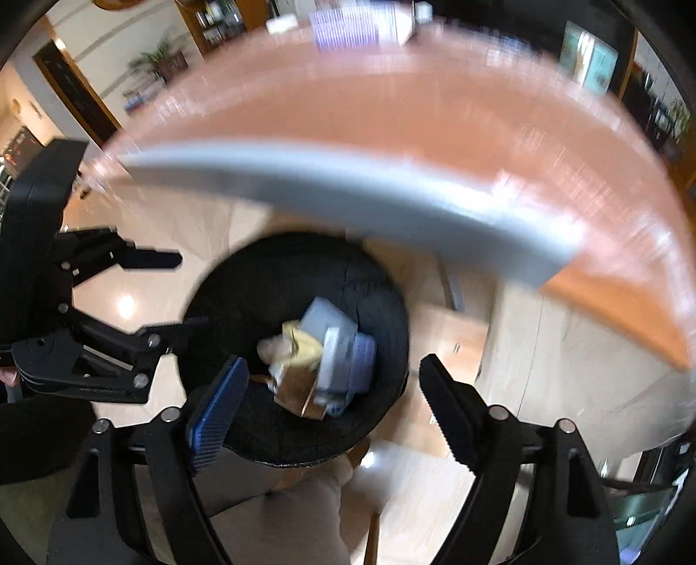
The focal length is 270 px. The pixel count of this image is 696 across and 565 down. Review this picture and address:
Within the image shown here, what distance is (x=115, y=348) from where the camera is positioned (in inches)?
4.02

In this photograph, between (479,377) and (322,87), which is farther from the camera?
(479,377)

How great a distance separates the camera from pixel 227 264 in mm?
277

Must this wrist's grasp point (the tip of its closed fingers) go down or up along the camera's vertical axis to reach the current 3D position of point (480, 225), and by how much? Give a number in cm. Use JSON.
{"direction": "up", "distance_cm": 6.1}

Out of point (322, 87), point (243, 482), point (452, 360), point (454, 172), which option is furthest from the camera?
point (452, 360)

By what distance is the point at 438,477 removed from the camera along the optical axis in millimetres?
680

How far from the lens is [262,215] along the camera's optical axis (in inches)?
43.81

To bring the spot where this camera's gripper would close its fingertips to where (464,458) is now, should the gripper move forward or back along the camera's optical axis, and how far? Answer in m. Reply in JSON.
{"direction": "back", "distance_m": 0.064}

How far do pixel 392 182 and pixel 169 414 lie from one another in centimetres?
11.1

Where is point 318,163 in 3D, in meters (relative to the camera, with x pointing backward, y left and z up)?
(-0.097, 0.006, 0.051)

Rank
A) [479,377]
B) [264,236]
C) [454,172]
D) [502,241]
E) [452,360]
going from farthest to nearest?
[479,377] → [452,360] → [264,236] → [454,172] → [502,241]

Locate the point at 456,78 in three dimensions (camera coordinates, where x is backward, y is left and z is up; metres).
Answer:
(-0.143, -0.096, 0.170)

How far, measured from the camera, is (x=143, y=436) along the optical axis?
61mm

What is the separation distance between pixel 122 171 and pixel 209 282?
0.158m

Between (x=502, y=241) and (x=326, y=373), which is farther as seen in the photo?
(x=326, y=373)

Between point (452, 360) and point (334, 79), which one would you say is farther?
point (452, 360)

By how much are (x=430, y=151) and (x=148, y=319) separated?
1.296 meters

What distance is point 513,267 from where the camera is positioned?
0.093m

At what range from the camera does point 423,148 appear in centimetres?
11.5

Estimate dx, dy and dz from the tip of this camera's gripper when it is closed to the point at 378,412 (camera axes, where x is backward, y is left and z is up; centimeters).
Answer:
(-7.1, -3.4, -6.1)

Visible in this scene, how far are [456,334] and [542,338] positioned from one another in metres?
0.629

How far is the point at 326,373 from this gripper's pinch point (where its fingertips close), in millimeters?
210

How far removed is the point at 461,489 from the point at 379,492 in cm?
28.4

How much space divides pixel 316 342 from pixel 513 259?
29.9 cm

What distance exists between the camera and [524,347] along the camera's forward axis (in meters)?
0.753

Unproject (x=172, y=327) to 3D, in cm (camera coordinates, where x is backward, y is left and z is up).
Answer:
(-13.6, 9.6, -2.0)

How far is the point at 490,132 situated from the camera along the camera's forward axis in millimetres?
114
